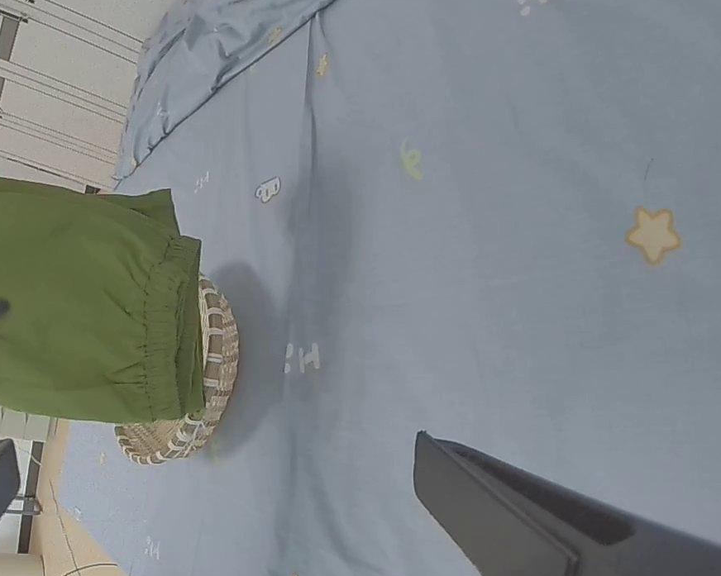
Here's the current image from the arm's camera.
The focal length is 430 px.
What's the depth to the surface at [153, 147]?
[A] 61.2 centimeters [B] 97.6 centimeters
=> [B] 97.6 centimeters
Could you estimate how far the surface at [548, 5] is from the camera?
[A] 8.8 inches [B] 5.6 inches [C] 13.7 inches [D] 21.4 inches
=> [C] 13.7 inches
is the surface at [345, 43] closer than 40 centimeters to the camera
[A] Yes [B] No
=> [B] No
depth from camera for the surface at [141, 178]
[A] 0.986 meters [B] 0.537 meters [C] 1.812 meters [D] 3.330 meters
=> [A] 0.986 meters
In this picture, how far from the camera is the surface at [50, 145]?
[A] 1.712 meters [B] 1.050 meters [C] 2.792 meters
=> [A] 1.712 meters
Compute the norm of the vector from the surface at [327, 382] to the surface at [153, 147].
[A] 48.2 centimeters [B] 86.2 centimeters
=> [B] 86.2 centimeters
